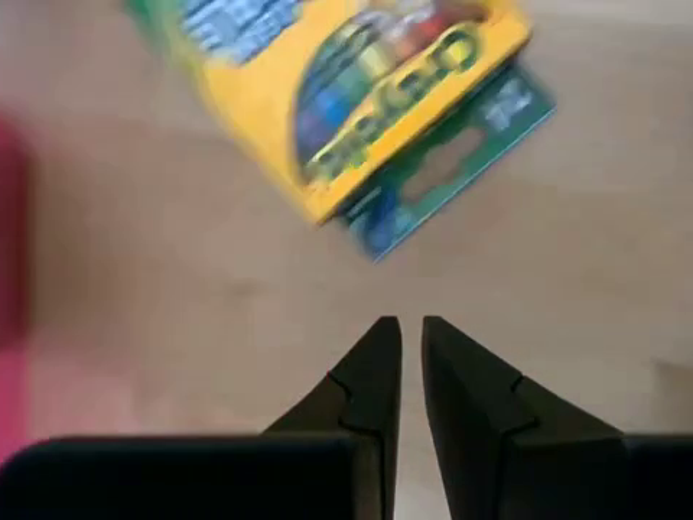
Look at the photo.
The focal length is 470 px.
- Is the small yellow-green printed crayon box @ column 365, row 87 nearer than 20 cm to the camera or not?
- yes
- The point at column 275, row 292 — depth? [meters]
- 0.161 m
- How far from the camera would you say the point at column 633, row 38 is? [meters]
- 0.124 m
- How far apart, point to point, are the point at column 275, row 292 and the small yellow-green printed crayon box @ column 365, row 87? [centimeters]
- 7.6 cm
